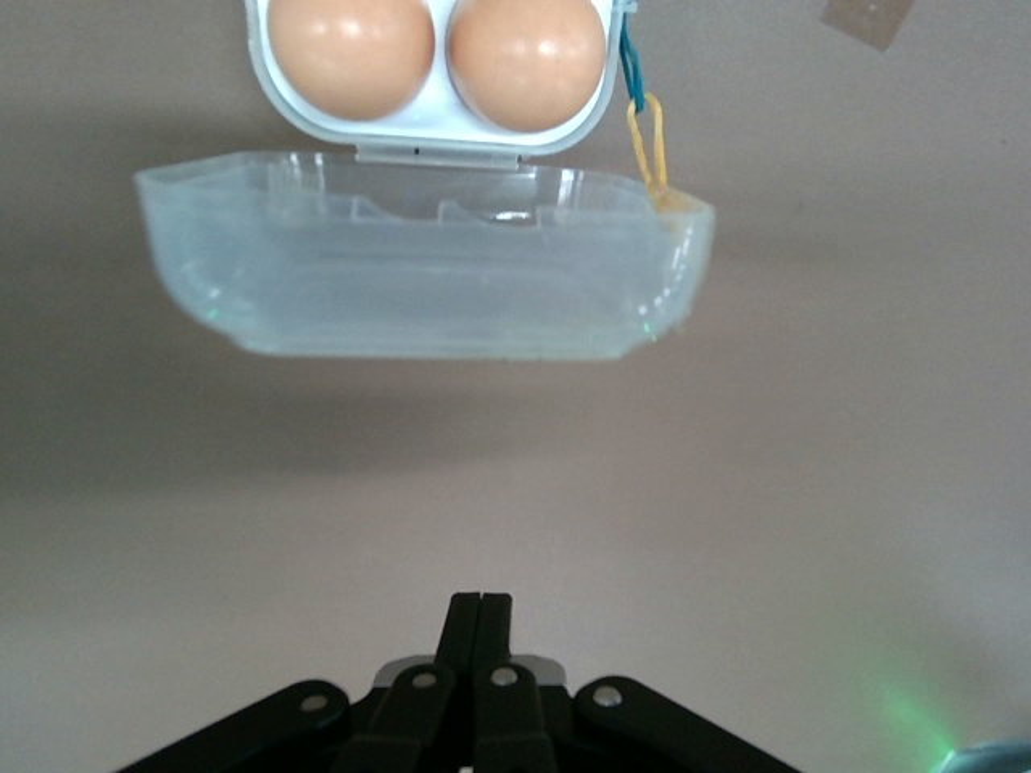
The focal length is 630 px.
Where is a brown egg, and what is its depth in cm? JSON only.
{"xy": [524, 57], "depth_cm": 15.7}
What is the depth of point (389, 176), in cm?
22.0
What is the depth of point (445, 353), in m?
0.111
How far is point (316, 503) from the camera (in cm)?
28.8
